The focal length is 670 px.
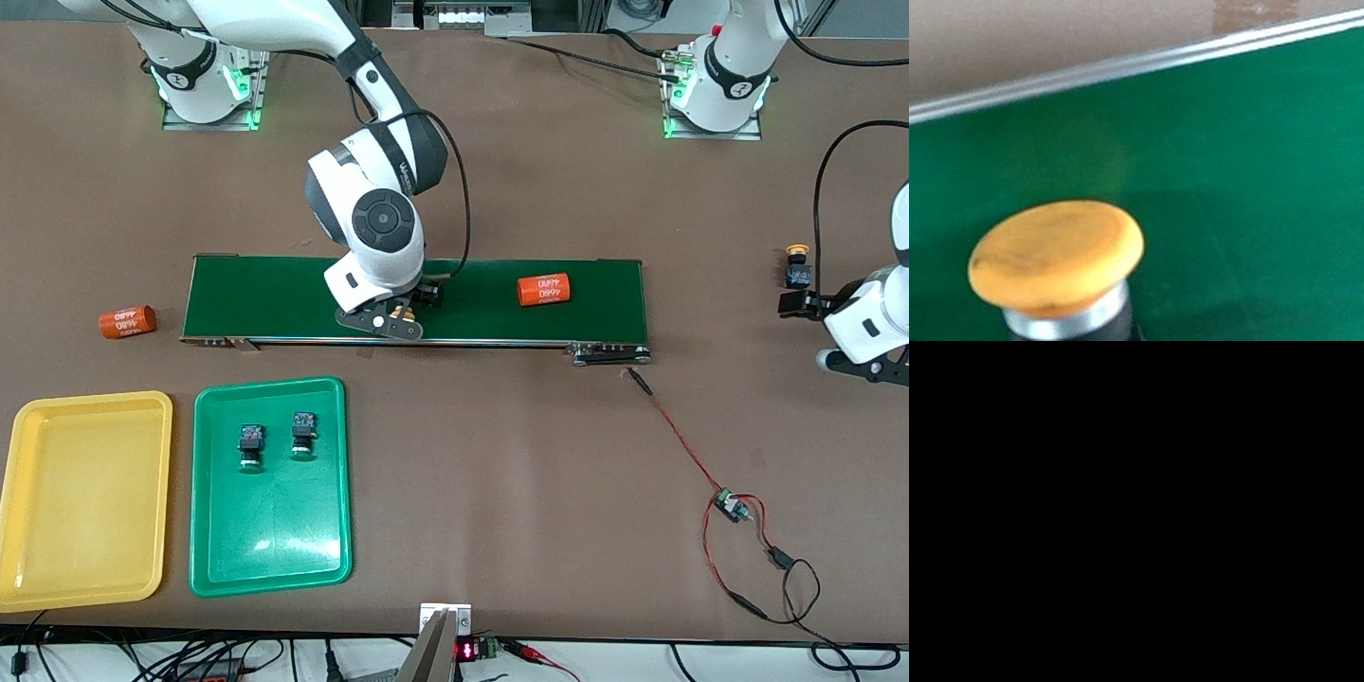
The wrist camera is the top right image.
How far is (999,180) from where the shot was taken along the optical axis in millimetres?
165

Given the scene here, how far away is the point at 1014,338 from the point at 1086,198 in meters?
0.038

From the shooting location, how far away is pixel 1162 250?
17.3 cm

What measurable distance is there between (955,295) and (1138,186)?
0.054 meters

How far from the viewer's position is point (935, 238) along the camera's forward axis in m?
0.169

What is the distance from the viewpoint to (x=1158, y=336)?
18.0 centimetres

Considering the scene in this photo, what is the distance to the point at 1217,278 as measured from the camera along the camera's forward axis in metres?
0.176

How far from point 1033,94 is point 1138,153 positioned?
29 millimetres

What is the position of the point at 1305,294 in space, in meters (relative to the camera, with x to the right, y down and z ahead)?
(0.045, 0.033, 0.178)

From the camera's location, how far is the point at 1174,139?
0.164m

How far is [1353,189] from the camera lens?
17.0cm

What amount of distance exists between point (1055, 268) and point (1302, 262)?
2.76 inches

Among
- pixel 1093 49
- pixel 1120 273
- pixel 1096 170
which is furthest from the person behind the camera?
pixel 1093 49

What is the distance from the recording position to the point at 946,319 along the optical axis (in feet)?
0.576

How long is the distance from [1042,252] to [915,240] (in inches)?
1.62

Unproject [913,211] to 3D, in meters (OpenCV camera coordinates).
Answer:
(-0.054, 0.010, 0.166)

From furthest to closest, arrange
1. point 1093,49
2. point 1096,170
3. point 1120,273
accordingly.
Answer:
point 1093,49 → point 1096,170 → point 1120,273

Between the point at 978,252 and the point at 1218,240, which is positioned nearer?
the point at 978,252

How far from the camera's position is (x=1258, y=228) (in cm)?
17.2

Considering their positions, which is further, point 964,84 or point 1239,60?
point 964,84

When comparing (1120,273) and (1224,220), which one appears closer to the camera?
(1120,273)

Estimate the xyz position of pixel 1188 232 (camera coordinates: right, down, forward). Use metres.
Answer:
(0.013, 0.016, 0.171)

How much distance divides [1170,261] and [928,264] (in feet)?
0.200
